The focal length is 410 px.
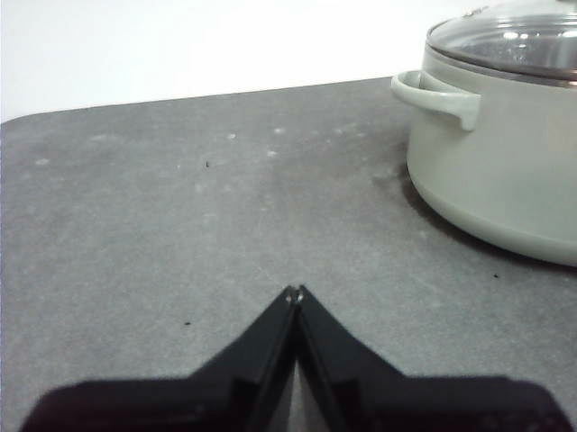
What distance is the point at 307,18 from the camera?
67.5 cm

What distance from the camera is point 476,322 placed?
262 mm

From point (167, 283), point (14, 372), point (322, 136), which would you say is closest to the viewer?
point (14, 372)

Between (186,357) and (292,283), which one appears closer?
(186,357)

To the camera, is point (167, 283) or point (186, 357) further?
point (167, 283)

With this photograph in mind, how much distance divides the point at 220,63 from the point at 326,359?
0.684 meters

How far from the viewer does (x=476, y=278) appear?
296 mm

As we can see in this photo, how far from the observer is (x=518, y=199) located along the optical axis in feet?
0.877

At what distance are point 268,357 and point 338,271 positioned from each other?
0.228m

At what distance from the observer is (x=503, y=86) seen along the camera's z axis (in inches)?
9.79

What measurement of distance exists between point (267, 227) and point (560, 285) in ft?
0.741

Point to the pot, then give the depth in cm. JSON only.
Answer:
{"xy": [505, 172], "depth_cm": 26.7}

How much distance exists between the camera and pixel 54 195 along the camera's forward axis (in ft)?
1.423

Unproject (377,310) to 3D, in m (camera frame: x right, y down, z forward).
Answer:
(0.055, 0.063, 0.275)

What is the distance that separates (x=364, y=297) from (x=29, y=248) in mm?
290

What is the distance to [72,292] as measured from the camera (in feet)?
1.011

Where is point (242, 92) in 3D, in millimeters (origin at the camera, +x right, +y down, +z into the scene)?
(-90, -215, 707)

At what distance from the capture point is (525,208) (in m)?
0.267
